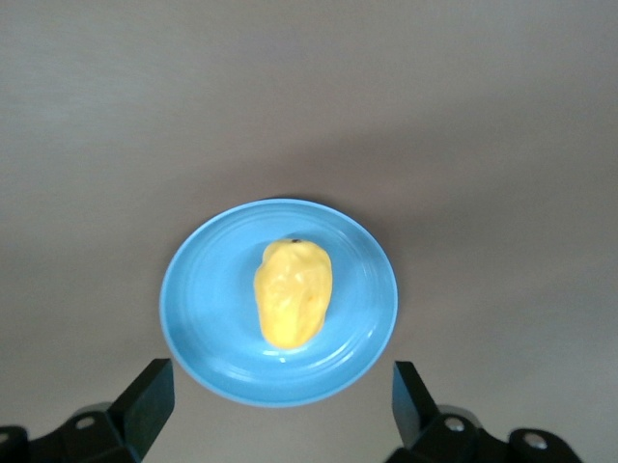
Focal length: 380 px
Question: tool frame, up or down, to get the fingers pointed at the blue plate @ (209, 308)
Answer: down

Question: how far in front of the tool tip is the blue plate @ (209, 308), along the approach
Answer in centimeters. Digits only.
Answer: 15.6

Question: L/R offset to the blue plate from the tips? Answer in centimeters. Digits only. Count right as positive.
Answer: -7.6

